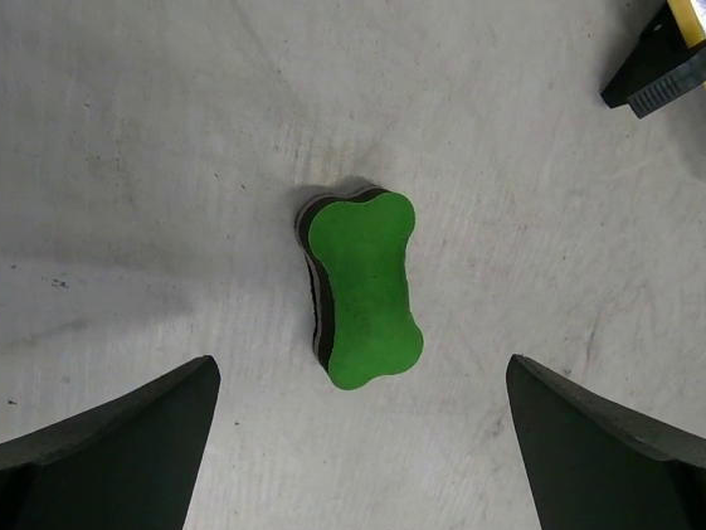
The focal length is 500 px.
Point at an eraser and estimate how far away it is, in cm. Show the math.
Position in the image: (364, 290)
Edges: (311, 295), (407, 280)
Apparent size = √((407 - 311)² + (295 - 280)²) = 97 px
Real size ≈ 3.6 cm
Depth = focal length × real size / apparent size = 500 × 3.6 / 97 = 18.6 cm
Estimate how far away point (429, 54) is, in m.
0.17
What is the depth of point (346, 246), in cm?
16.4
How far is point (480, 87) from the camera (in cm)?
18.1
